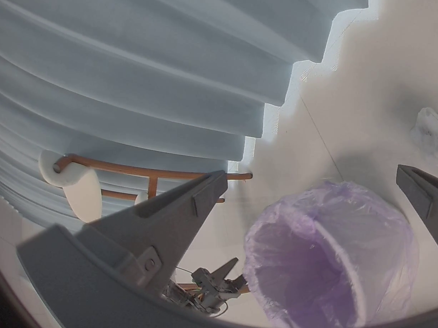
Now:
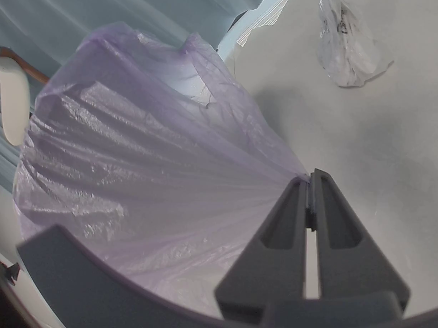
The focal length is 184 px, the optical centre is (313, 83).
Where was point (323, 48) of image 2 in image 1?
[422, 141]
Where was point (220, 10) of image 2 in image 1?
[280, 63]
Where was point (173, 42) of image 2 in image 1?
[238, 99]
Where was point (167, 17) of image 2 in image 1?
[237, 88]
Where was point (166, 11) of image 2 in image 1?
[235, 83]
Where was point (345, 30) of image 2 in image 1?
out of view
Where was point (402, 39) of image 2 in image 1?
out of view
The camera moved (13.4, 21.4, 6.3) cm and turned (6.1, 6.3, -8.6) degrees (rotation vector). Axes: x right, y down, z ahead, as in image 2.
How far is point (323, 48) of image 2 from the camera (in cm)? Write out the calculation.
In image 1: (422, 141)
Lens distortion: too large to triangulate
Depth ≈ 24.5 cm
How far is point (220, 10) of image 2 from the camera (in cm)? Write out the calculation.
In image 1: (280, 63)
Lens distortion: too large to triangulate
Depth ≈ 53.7 cm
